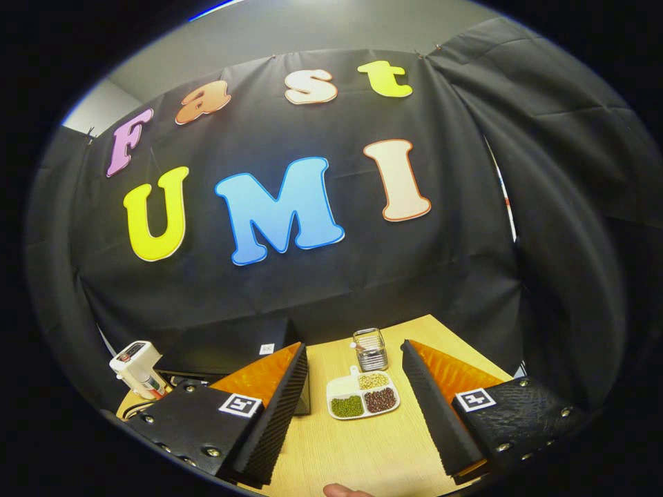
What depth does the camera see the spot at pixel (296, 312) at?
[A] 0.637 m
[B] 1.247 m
A
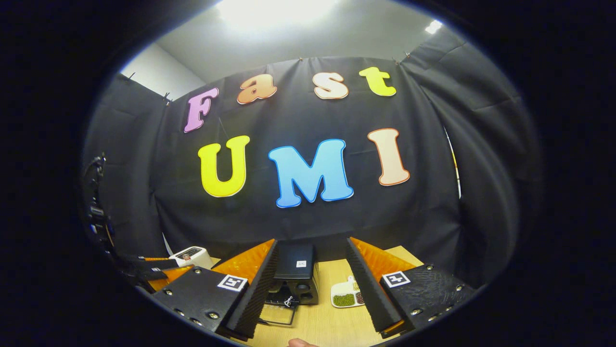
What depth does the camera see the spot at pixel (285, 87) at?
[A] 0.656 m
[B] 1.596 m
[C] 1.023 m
A
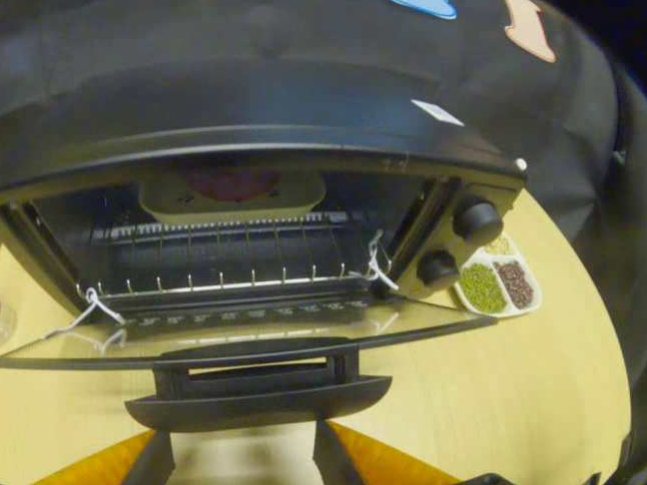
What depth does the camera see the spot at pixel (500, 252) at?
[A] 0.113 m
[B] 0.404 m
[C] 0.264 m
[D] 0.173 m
B
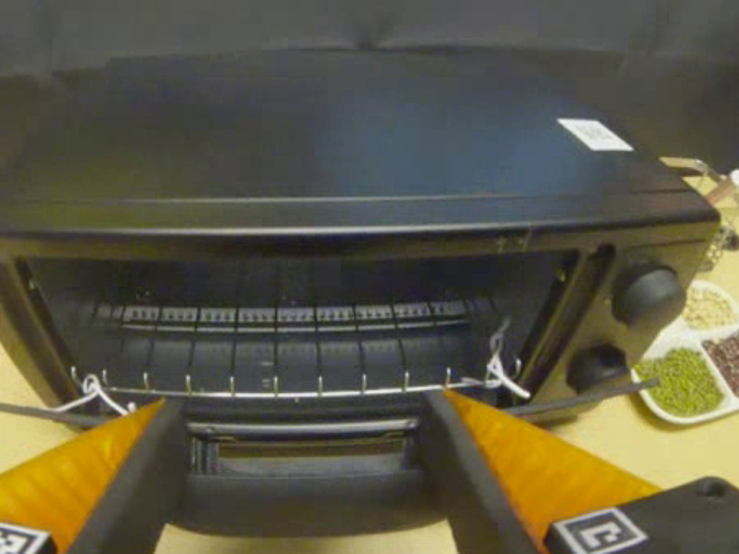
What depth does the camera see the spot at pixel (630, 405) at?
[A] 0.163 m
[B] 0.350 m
B
